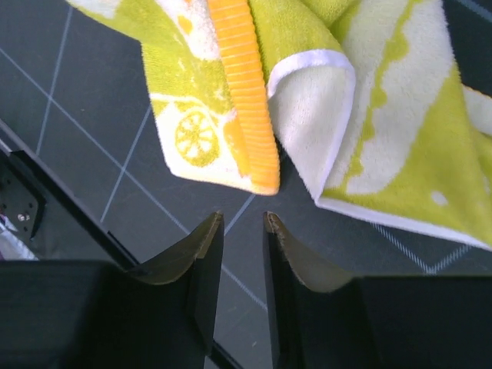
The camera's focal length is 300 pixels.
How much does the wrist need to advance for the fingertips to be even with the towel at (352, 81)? About 1.6 inches.
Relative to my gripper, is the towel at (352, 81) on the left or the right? Right.
